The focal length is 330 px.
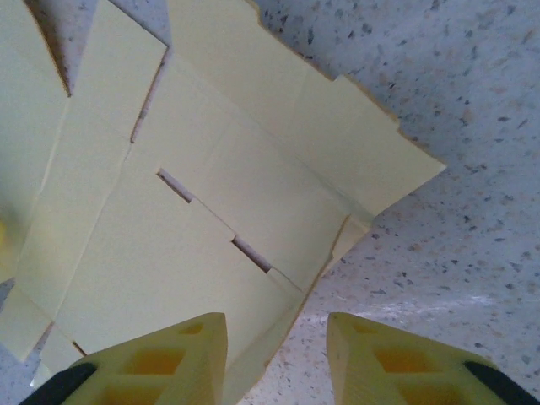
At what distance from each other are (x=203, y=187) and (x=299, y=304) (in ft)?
0.209

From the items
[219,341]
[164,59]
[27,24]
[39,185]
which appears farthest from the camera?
[39,185]

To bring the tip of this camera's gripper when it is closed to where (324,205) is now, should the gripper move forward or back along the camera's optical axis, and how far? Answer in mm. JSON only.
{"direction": "forward", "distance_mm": 30}

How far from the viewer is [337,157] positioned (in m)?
0.116

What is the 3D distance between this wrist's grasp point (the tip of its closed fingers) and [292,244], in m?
0.045

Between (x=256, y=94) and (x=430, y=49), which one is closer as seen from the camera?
(x=430, y=49)

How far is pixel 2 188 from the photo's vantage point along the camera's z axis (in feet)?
0.640

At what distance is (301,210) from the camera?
127mm

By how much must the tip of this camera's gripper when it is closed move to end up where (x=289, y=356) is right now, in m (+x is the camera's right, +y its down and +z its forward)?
(0.007, 0.034, 0.057)

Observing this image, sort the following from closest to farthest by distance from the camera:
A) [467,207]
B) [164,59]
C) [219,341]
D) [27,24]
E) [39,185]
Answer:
[219,341] < [467,207] < [164,59] < [27,24] < [39,185]

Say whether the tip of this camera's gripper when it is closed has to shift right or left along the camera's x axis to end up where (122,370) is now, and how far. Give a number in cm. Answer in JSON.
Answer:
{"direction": "left", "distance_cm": 3.0}

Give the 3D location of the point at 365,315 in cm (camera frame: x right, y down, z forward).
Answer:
(3.7, 4.3, 13.0)

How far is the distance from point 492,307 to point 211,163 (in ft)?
0.379

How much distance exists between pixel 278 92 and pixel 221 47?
2.7cm

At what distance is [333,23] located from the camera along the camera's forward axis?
10.4 centimetres

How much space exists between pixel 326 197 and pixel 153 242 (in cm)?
8.9

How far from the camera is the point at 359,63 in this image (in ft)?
0.344

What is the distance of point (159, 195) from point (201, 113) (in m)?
0.044

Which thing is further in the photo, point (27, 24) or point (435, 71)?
point (27, 24)

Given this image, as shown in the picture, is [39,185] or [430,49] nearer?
[430,49]

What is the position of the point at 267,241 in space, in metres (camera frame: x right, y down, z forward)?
(-0.001, 0.015, 0.137)

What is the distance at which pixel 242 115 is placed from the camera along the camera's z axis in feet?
0.410

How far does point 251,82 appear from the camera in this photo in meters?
0.120

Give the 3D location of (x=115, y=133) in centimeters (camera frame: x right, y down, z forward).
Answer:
(-7.1, -3.3, 15.0)

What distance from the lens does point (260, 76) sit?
0.387 feet

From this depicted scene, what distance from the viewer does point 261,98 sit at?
0.394 feet

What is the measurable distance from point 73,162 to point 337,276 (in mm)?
140
